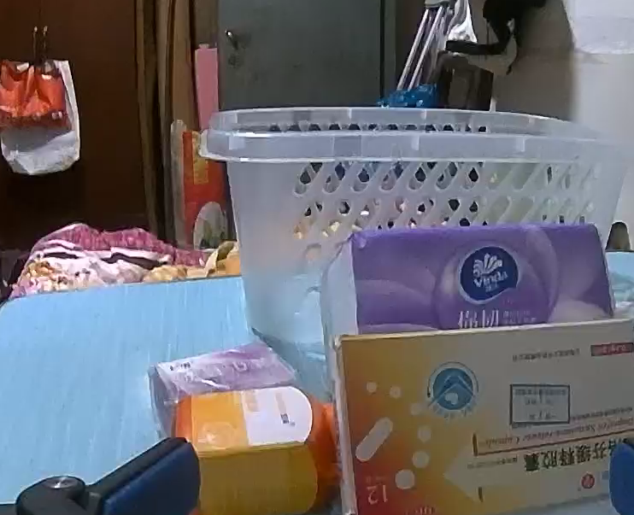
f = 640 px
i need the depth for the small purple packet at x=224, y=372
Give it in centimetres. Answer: 28.0 centimetres
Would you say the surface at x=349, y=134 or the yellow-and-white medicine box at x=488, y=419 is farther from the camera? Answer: the surface at x=349, y=134
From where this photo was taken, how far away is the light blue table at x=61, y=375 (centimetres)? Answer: 35.3 centimetres
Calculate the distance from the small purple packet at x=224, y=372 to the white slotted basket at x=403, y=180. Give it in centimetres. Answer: 14.9 centimetres
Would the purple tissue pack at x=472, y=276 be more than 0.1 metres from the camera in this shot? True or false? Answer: true
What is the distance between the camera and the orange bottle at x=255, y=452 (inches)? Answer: 8.8 inches
